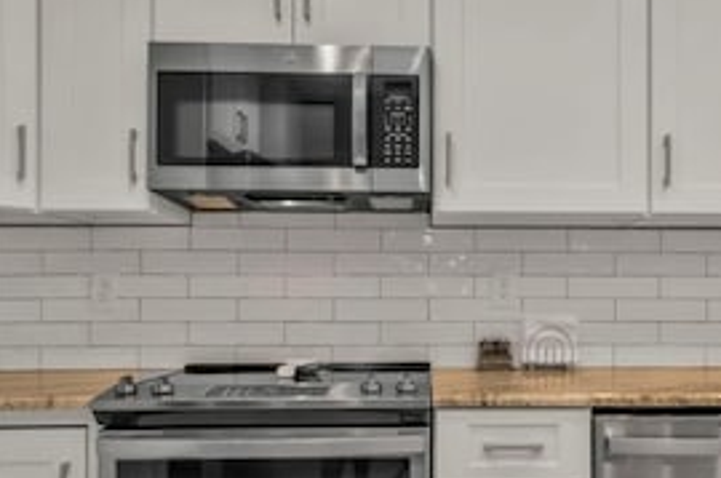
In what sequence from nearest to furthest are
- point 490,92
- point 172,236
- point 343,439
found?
point 343,439
point 490,92
point 172,236

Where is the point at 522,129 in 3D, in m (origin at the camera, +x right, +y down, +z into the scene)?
(0.46, -0.31, 2.20)

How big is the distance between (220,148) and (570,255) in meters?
1.14

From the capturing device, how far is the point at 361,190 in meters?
2.14

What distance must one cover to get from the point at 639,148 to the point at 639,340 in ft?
2.20

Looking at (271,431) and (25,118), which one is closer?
(271,431)

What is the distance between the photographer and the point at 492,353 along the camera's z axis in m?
2.45

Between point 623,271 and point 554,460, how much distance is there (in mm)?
845

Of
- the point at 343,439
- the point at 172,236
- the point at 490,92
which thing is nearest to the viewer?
the point at 343,439

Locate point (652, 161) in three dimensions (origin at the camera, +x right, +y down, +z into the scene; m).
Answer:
(0.84, -0.22, 2.17)

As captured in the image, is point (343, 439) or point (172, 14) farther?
point (172, 14)

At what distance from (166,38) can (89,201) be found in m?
0.50

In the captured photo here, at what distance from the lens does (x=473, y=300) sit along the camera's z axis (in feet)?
8.29

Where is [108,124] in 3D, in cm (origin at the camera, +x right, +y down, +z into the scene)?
(-68, -31, 230)

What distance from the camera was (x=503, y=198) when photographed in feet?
7.21

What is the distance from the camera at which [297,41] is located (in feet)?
7.42

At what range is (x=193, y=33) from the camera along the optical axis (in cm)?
228

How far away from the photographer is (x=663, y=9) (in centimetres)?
218

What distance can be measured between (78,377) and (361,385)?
2.96 feet

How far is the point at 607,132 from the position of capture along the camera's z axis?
218 cm

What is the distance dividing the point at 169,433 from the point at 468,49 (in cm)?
129

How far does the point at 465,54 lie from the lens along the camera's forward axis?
2224mm

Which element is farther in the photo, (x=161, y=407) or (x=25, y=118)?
(x=25, y=118)
